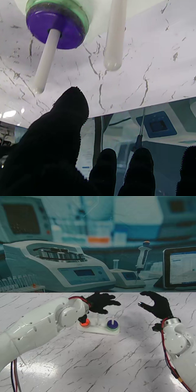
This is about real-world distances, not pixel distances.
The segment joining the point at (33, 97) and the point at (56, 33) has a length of 30.4 cm.
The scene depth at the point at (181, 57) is 21.2 cm.
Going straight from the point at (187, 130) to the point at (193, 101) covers 9.0 cm.
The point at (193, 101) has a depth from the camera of 49.0 cm.
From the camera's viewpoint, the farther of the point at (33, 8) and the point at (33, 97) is the point at (33, 97).
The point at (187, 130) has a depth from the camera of 45.8 cm.
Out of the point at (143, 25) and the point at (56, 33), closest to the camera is the point at (56, 33).
